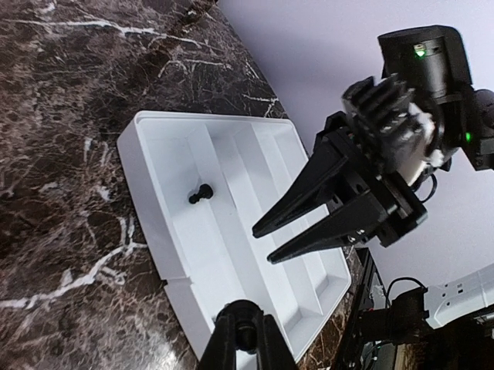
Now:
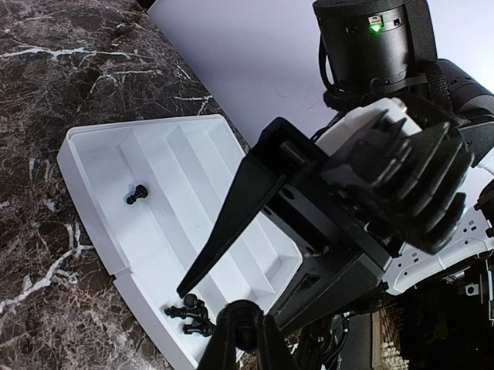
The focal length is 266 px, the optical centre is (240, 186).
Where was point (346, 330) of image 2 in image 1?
[375, 358]
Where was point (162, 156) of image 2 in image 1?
[229, 155]
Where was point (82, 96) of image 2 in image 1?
[150, 79]
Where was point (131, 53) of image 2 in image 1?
[201, 42]
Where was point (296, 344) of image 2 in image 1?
[328, 367]
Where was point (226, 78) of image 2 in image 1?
[293, 82]
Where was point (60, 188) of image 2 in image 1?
[117, 176]
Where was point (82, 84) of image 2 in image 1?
[151, 66]
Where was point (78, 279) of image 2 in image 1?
[125, 280]
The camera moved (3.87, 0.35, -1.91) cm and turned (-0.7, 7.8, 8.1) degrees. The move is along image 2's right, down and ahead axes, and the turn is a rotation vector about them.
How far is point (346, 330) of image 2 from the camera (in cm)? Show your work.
Match in image 1: (375, 358)
Lens distortion: too large to triangulate
Depth by eye ≈ 46.2 cm
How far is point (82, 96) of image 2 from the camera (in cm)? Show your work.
Match in image 1: (150, 79)
Lens distortion: too large to triangulate
Depth by eye ≈ 27.3 cm
